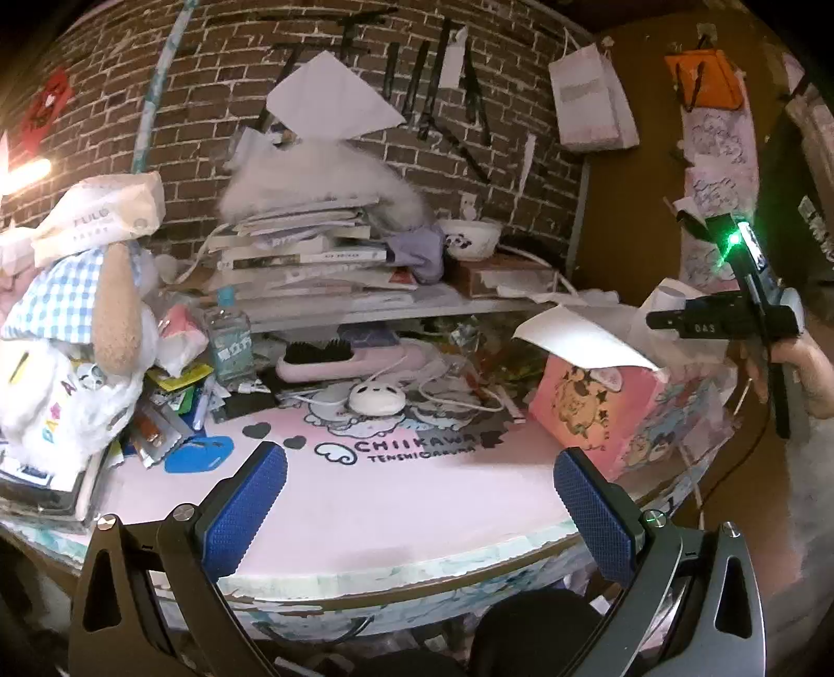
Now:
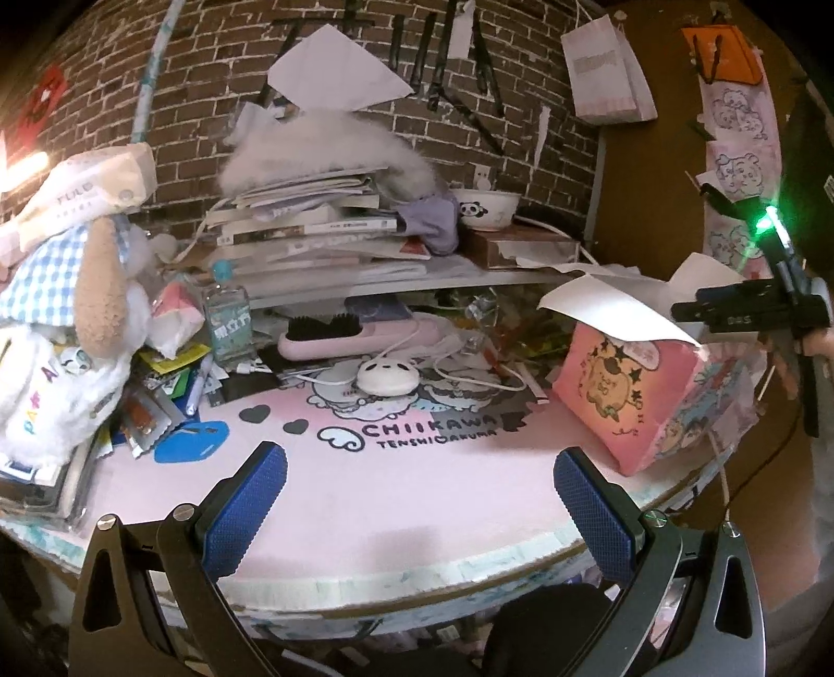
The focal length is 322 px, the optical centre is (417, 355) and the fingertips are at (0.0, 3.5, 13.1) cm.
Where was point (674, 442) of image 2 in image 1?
[641, 456]
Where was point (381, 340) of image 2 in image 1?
[371, 365]
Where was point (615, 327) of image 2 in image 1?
[579, 356]
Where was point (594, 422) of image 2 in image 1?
[566, 438]
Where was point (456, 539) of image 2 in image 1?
[439, 540]
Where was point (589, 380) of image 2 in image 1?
[561, 402]
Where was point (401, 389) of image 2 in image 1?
[389, 409]
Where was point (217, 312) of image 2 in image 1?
[221, 335]
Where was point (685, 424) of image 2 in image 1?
[651, 440]
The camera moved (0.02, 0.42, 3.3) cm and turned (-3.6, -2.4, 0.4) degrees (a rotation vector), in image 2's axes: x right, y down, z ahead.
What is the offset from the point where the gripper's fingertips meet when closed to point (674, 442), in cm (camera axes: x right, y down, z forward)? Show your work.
Same point in image 1: (641, 456)
Lens distortion: too large to triangulate
Depth by eye ≈ 21.8 cm
Right of the camera ≈ 23.7 cm
Down from the camera ≈ 8.0 cm
Offset = (right, down, depth) - fingertips = (23.7, 8.0, 21.8) - (0.0, 3.5, 13.1) = (23.7, 4.5, 8.7) cm
Between the fingers? no
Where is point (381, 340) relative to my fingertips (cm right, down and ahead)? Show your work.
Same point in image 1: (371, 365)
Lens distortion: small
Corrected for the turn = (371, 365) rotated by (3.6, 2.4, -0.4) degrees = (385, 345)
Shift in y = 345 - 340 = 5 px, too small to triangulate
Depth by eye ≈ 36.2 cm
Right of the camera = (x - centre x) × depth / focal length = (381 - 417) × 36.2 / 322 = -4.0 cm
Down from the camera = (y - centre y) × depth / focal length = (340 - 355) × 36.2 / 322 = -1.7 cm
Offset = (right, down, depth) - fingertips = (-4.0, -1.7, 36.2) - (0.0, 3.5, 13.1) = (-4.0, -5.2, 23.1) cm
Between the fingers? no
